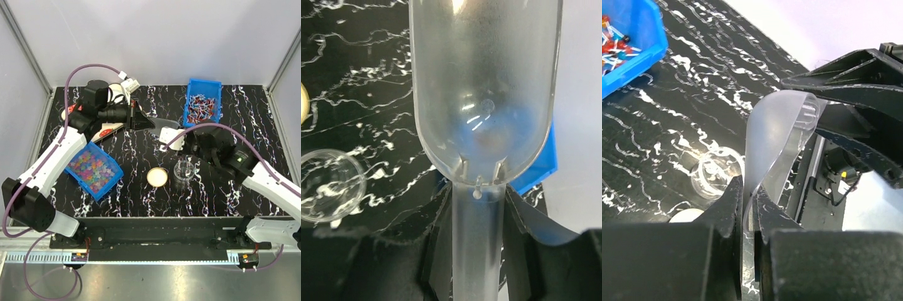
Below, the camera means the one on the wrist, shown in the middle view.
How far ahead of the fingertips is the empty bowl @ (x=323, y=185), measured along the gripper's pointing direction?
about 9.7 centimeters
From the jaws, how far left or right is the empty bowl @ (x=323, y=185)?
left: 21.0 centimeters
